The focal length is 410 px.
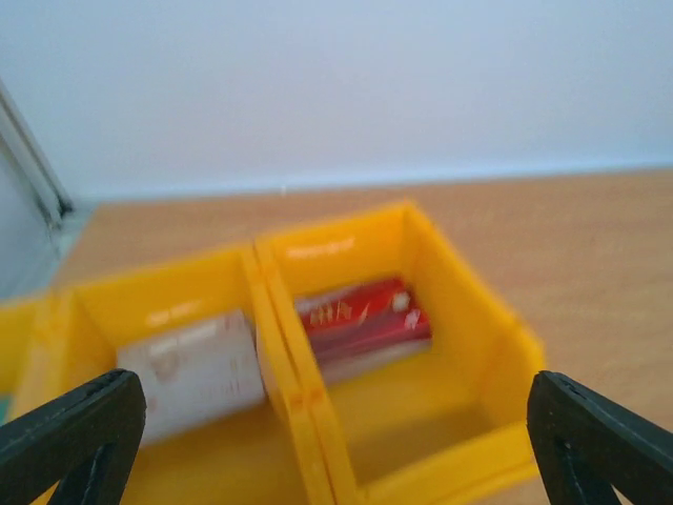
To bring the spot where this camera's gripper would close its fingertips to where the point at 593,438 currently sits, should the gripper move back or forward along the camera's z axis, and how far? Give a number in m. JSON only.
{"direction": "back", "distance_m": 0.024}

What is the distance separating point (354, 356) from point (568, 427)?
20.0 cm

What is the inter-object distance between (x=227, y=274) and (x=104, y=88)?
261 millimetres

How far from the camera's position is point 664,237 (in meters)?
0.375

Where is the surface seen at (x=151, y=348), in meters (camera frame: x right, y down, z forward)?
(-0.120, 0.065, 0.270)

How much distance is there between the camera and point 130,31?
364 mm

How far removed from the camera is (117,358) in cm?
26.7

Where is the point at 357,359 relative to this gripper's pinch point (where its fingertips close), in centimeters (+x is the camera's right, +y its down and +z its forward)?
(1.5, 3.9, 17.7)

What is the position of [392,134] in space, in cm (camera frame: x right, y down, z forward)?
(6.5, -12.5, 44.6)

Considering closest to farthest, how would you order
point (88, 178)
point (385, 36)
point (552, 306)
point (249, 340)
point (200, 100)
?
point (249, 340)
point (552, 306)
point (385, 36)
point (200, 100)
point (88, 178)

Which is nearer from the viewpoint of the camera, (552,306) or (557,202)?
(552,306)

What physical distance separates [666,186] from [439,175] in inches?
9.27

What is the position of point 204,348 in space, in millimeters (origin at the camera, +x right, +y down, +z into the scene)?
(-84, 65, 269)

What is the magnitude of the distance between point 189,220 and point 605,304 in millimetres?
382

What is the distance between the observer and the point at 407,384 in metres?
0.274

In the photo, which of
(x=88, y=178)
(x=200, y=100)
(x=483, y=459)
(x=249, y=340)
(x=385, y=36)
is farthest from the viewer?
(x=88, y=178)

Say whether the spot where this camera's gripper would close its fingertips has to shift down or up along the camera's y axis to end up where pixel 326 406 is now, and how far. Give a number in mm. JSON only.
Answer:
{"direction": "down", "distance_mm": 37}

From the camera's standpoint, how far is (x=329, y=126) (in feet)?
1.430

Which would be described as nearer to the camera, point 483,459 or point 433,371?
point 483,459

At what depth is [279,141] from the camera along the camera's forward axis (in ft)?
1.456

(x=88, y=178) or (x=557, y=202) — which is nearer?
(x=557, y=202)

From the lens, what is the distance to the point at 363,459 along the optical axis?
0.240 meters

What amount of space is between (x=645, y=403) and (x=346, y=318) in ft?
0.652

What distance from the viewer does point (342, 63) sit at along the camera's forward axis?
15.49 inches

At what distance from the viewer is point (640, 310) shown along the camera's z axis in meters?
0.314

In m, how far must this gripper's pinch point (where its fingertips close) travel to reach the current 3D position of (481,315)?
0.162

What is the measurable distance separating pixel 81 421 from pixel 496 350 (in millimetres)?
208
